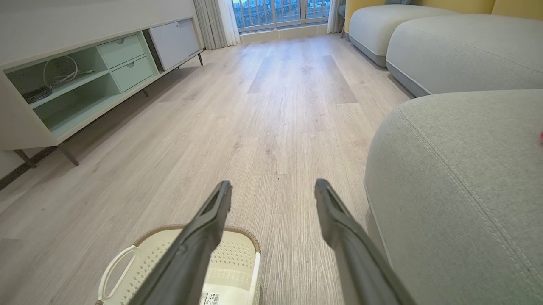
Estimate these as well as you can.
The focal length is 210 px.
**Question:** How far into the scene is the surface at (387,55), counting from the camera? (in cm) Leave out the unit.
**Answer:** 149.9

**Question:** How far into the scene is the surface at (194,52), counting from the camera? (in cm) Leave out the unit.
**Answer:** 239.5

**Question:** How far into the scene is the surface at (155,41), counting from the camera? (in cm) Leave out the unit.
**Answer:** 171.9

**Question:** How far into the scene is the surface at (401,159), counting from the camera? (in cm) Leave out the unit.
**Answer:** 37.5

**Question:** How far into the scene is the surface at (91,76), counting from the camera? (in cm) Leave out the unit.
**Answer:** 119.7

